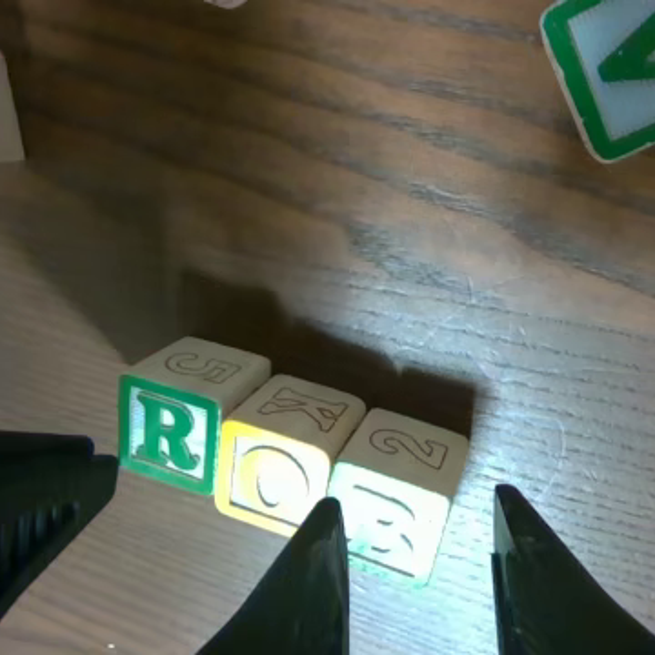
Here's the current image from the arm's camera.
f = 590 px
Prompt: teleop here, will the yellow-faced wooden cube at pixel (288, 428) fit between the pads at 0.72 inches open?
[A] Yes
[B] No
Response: B

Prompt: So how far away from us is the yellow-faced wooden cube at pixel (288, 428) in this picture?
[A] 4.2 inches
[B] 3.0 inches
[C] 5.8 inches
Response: C

